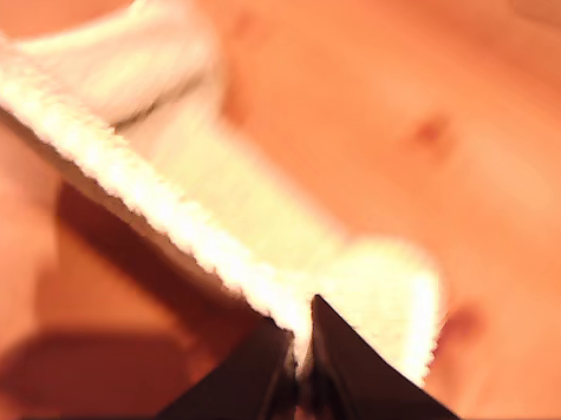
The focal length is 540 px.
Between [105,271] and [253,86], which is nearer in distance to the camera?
[105,271]

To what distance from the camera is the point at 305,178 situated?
30.8 centimetres

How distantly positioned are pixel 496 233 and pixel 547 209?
3.9 centimetres

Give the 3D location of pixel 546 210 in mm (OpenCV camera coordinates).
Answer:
(158, 0, 318)

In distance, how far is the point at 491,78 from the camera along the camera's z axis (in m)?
0.362

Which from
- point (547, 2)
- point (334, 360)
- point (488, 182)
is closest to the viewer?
point (334, 360)

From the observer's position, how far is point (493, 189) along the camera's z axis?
1.052 feet

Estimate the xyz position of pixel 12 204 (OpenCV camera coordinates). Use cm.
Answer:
(-13.7, -0.3, 28.0)

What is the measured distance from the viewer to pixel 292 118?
32.6 centimetres

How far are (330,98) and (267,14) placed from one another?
7.8cm

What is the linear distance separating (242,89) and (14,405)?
206 millimetres

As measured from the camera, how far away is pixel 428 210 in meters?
0.308

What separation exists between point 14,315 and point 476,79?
1.012 feet

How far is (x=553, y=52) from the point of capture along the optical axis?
38.1 centimetres

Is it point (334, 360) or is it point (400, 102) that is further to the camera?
point (400, 102)

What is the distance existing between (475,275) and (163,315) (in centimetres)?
16.7

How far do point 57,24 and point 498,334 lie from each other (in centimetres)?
31.5

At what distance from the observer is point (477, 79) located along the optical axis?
0.359 meters

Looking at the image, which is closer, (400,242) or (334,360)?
(334,360)

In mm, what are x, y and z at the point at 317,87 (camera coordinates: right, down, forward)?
(23, -78, 339)

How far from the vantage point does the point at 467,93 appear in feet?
1.157

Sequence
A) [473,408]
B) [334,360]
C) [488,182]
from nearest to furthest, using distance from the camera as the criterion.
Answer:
[334,360] → [473,408] → [488,182]

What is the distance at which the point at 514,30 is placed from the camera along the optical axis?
0.386 metres
